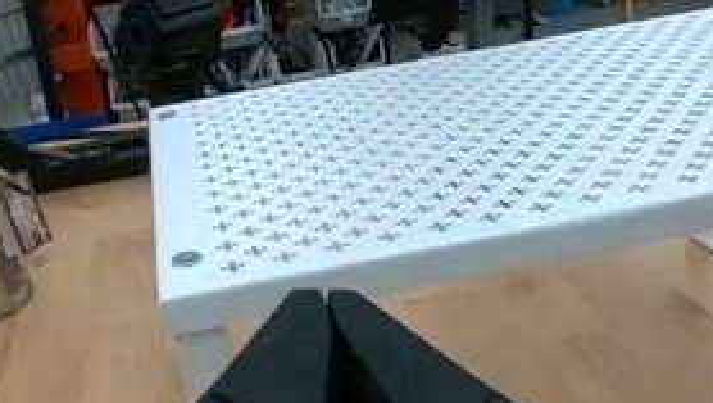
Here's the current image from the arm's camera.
**Question:** Which is farther out, the spot at pixel <647, 347> or the spot at pixel <478, 24>?
**Answer:** spot at pixel <478, 24>

**Question:** Which is farther out, the spot at pixel <629, 319> or the spot at pixel <327, 329>?
**Answer:** spot at pixel <629, 319>

**Question:** Which is farther out, the spot at pixel <516, 75> or the spot at pixel <696, 237>?
**Answer:** spot at pixel <696, 237>

**Question:** Estimate the distance that separates the spot at pixel <629, 319> and the spot at pixel <478, 24>. [centimeters] Number only.
**Answer:** 231.3

**Question:** I need the actual distance from the spot at pixel <139, 365> to the spot at pixel <327, 329>, not the on-screen one. [centimeters] Number only.
**Answer:** 38.9

**Question:** So how far is the spot at pixel <516, 75> from the spot at pixel <696, 237>? [centimeters] Number only.
**Answer:** 19.4

**Question:** Depth reading at the spot at pixel <139, 365>? [centimeters] Number only.
**Answer:** 45.4

